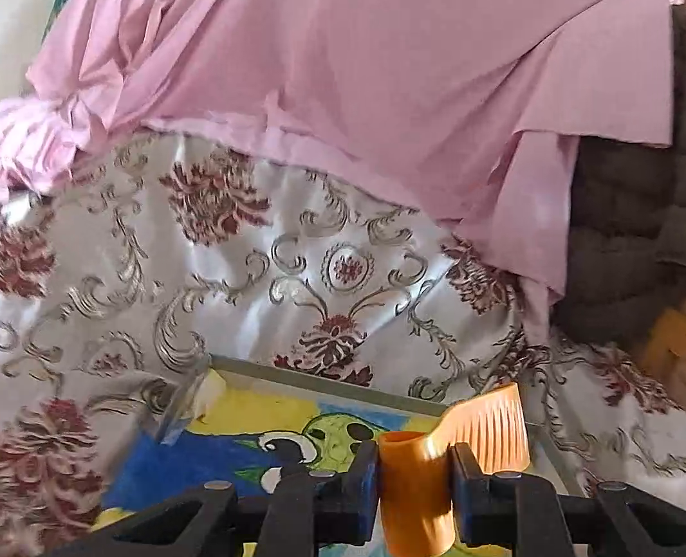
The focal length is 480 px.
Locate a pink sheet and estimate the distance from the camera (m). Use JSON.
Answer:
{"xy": [346, 57], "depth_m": 0.877}

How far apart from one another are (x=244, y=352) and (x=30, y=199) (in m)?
0.373

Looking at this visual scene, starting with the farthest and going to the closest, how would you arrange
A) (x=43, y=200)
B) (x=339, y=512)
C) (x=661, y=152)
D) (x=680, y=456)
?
1. (x=661, y=152)
2. (x=43, y=200)
3. (x=680, y=456)
4. (x=339, y=512)

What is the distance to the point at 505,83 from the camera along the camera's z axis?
2.945ft

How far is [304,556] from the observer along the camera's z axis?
66mm

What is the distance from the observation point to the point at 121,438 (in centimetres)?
33.0

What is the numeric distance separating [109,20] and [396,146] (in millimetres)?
686

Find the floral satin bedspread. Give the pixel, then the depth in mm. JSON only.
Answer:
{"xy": [282, 282], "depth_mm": 536}

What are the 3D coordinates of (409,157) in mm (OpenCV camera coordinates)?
(125, -239, 924)

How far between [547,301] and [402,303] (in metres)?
0.263

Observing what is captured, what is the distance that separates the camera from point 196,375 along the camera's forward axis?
41.4 centimetres

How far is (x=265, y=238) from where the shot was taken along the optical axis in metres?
0.572

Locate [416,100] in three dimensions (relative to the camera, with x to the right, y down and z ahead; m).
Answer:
(0.135, -0.360, 0.913)

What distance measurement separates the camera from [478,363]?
55.0 centimetres

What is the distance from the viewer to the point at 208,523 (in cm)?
7.6

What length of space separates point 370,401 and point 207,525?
39.2 cm

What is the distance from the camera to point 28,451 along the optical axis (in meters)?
0.273

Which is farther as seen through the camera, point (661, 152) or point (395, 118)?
point (395, 118)

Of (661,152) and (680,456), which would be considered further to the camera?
(661,152)
